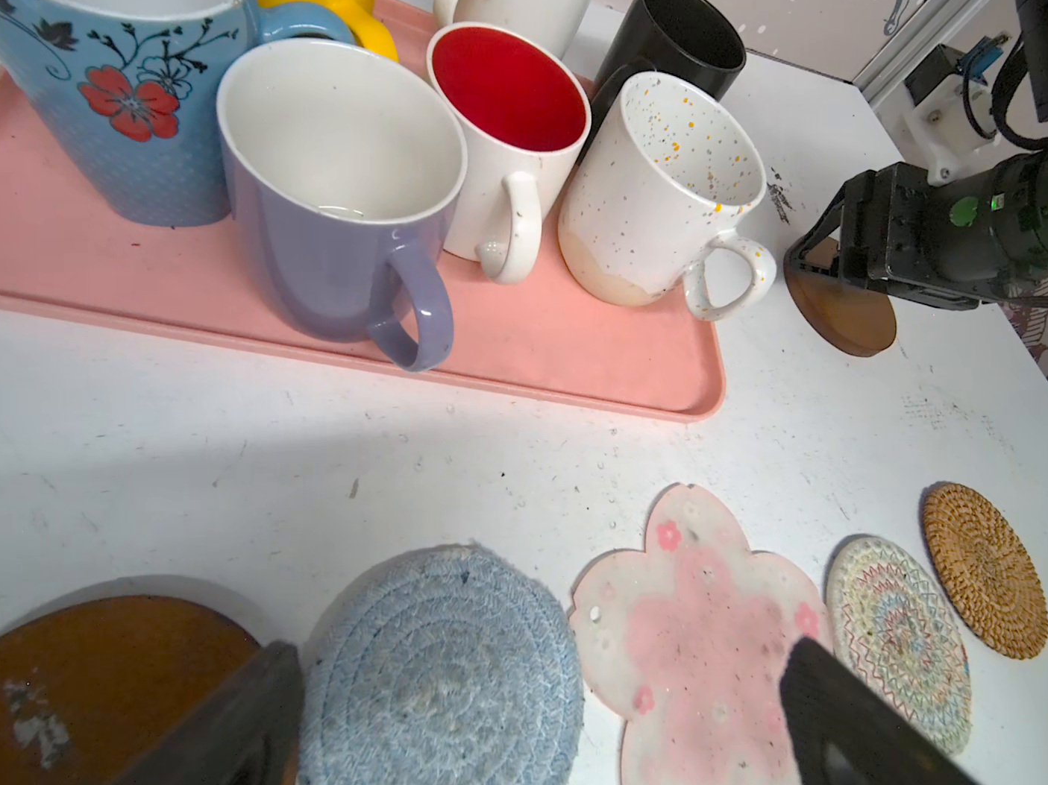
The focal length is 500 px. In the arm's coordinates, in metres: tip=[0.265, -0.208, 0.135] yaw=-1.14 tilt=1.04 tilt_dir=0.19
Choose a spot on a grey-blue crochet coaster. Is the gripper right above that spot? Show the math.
Grey-blue crochet coaster: at (444, 672)
Going straight down, the gripper lands at: (413, 679)
Gap right in the picture ≈ 0.012 m
Gap up in the picture ≈ 0.002 m
Picture right, in the arm's axes = (cos(yaw), sin(yaw)) = (cos(-1.14), sin(-1.14)) = (0.418, -0.909)
Picture up, in the arm's axes = (-sin(yaw), cos(yaw)) = (0.909, 0.418)
Move = gap right × picture right + gap up × picture up = 0.012 × (0.418, -0.909) + 0.002 × (0.909, 0.418) = (0.007, -0.010) m
Goal = tip + move = (0.265, -0.208) + (0.007, -0.010) = (0.272, -0.218) m
Distance to move = √(0.007² + (-0.010)²) = 0.012 m
Lined up (within 0.02 m)? 0.012 < 0.02, so yes
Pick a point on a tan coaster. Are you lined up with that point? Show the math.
Tan coaster: at (981, 557)
Going straight down, the gripper lands at: (413, 679)
Gap right in the picture ≈ 0.383 m
Gap up in the picture ≈ 0.067 m
Picture right, in the arm's axes = (cos(yaw), sin(yaw)) = (cos(-1.14), sin(-1.14)) = (0.418, -0.909)
Picture up, in the arm's axes = (-sin(yaw), cos(yaw)) = (0.909, 0.418)
Move = gap right × picture right + gap up × picture up = 0.383 × (0.418, -0.909) + 0.067 × (0.909, 0.418) = (0.221, -0.320) m
Goal = tip + move = (0.265, -0.208) + (0.221, -0.320) = (0.486, -0.528) m
Distance to move = √(0.221² + (-0.320)²) = 0.389 m
Lined up (within 0.02 m)? 0.389 ≥ 0.02, so no
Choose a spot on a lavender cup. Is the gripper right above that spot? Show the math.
Lavender cup: at (344, 147)
Going straight down, the gripper lands at: (413, 679)
Gap right in the picture ≈ -0.064 m
Gap up in the picture ≈ 0.201 m
Picture right, in the arm's axes = (cos(yaw), sin(yaw)) = (cos(-1.14), sin(-1.14)) = (0.418, -0.909)
Picture up, in the arm's axes = (-sin(yaw), cos(yaw)) = (0.909, 0.418)
Move = gap right × picture right + gap up × picture up = -0.064 × (0.418, -0.909) + 0.201 × (0.909, 0.418) = (0.156, 0.142) m
Goal = tip + move = (0.265, -0.208) + (0.156, 0.142) = (0.421, -0.066) m
Distance to move = √(0.156² + 0.142²) = 0.211 m
Lined up (within 0.02 m)? 0.211 ≥ 0.02, so no
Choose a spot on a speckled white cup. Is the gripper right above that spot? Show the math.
Speckled white cup: at (668, 185)
Going straight down, the gripper lands at: (413, 679)
Gap right in the picture ≈ 0.079 m
Gap up in the picture ≈ 0.186 m
Picture right, in the arm's axes = (cos(yaw), sin(yaw)) = (cos(-1.14), sin(-1.14)) = (0.418, -0.909)
Picture up, in the arm's axes = (-sin(yaw), cos(yaw)) = (0.909, 0.418)
Move = gap right × picture right + gap up × picture up = 0.079 × (0.418, -0.909) + 0.186 × (0.909, 0.418) = (0.202, 0.006) m
Goal = tip + move = (0.265, -0.208) + (0.202, 0.006) = (0.467, -0.202) m
Distance to move = √(0.202² + 0.006²) = 0.202 m
Lined up (within 0.02 m)? 0.202 ≥ 0.02, so no
